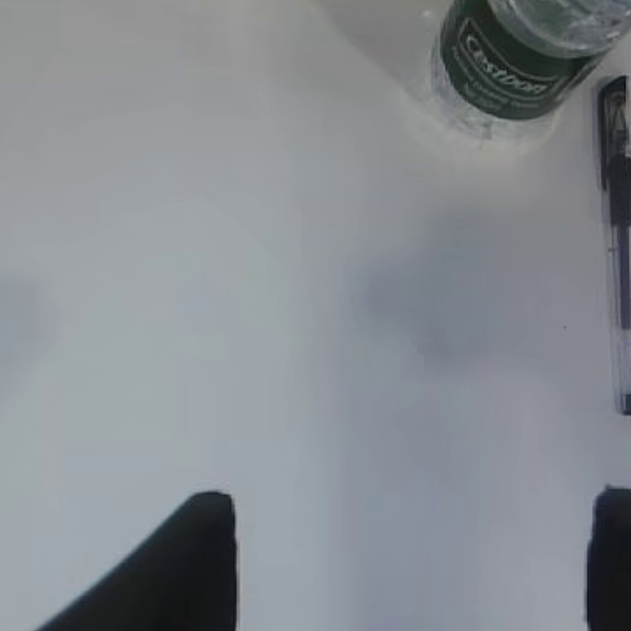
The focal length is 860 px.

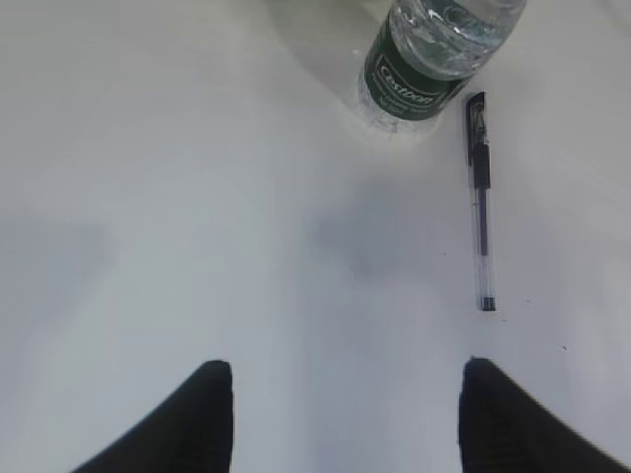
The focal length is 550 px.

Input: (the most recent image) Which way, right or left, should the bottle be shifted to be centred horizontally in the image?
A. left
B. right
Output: A.
